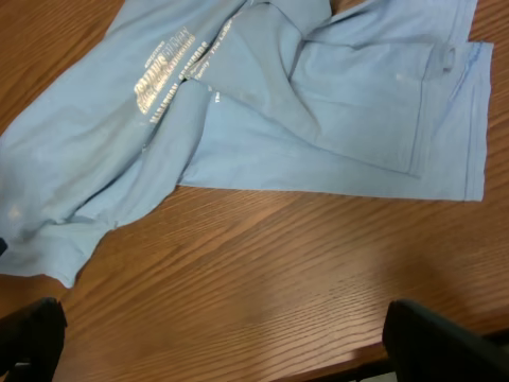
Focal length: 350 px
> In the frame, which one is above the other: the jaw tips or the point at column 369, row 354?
The jaw tips.
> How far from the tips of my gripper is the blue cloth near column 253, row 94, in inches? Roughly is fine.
12in.
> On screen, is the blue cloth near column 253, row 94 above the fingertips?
Yes.
